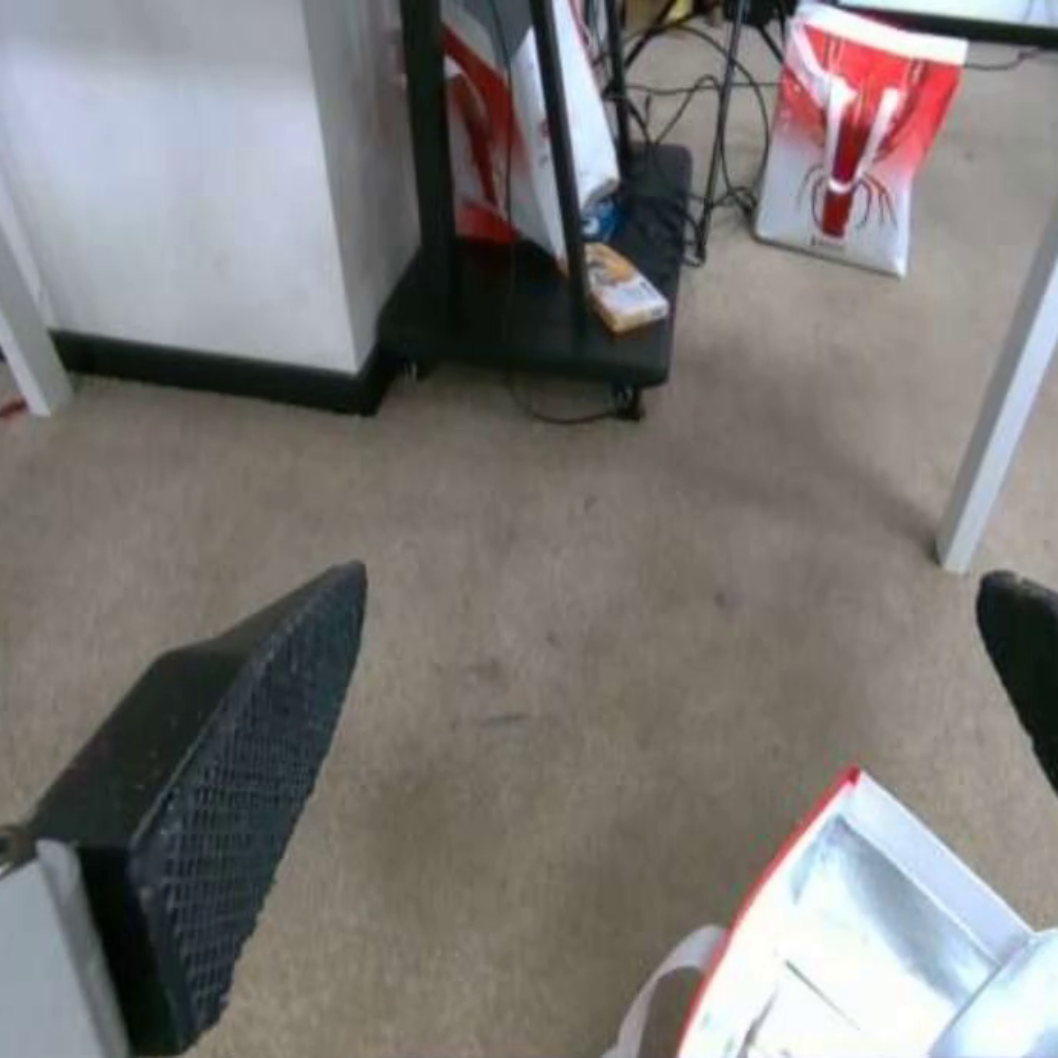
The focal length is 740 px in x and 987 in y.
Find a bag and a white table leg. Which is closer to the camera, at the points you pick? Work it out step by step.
Bag: at (865, 97), depth ≈ 126.0 cm
White table leg: at (988, 457), depth ≈ 81.6 cm
Comparison: 81.6 < 126.0
Answer: white table leg
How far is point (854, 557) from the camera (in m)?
0.925
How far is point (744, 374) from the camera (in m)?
1.158
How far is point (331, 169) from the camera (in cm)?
88.5
